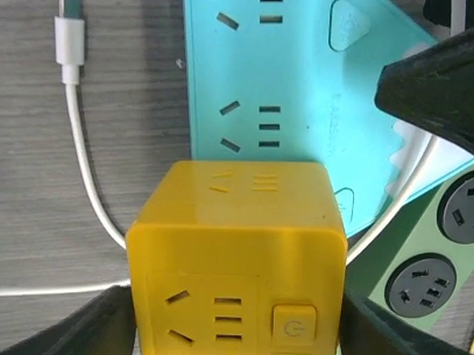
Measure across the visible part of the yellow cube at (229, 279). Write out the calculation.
Real size ≈ 5.8 cm
Endpoints: (130, 278), (344, 281)
Apparent size = √((344 - 130)² + (281 - 278)²) = 214 px
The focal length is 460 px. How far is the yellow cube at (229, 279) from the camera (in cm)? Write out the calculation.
Distance from the camera = focal length · real size / apparent size = 460 · 5.8 / 214 = 12.5 cm
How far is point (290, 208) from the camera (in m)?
0.127
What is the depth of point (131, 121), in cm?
19.0
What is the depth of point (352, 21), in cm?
14.6
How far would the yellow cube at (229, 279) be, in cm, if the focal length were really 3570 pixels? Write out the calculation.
Distance from the camera = focal length · real size / apparent size = 3570 · 5.8 / 214 = 96.8 cm
